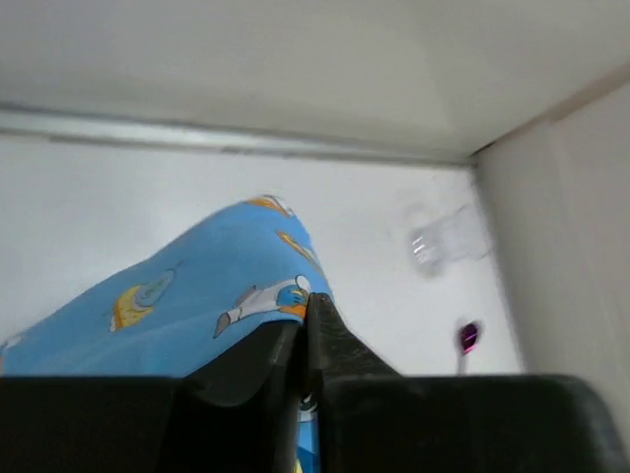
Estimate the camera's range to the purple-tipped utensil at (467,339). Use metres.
approximately 0.735 metres
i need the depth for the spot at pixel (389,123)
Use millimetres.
approximately 678 millimetres
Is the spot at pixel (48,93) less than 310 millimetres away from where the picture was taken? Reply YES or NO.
NO
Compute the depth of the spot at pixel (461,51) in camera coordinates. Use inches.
approximately 20.8 inches
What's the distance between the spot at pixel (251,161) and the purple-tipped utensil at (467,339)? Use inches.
approximately 17.6 inches
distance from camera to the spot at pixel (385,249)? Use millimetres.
approximately 690 millimetres
